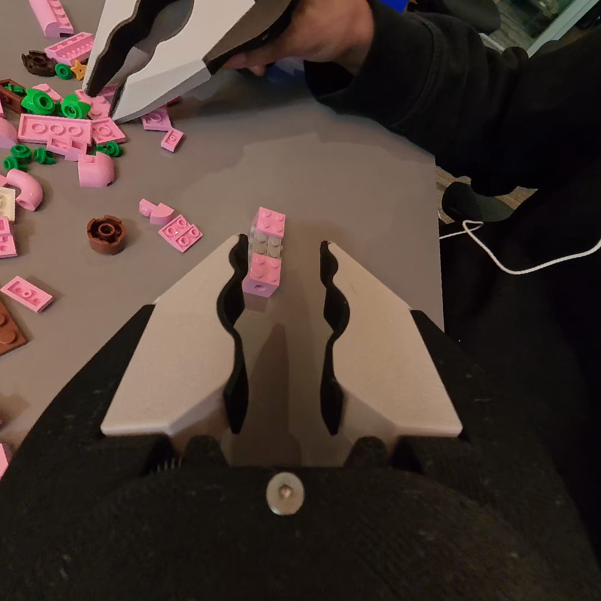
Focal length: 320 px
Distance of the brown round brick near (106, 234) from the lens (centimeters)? 15.0 cm, roughly.
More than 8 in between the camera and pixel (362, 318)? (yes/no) no
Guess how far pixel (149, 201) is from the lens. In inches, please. I'd estimate 6.7 in.
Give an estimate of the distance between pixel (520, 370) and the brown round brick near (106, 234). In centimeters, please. That's roughly 24.3 cm.
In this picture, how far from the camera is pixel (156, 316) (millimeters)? Maybe 90 mm.
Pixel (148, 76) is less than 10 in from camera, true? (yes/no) yes
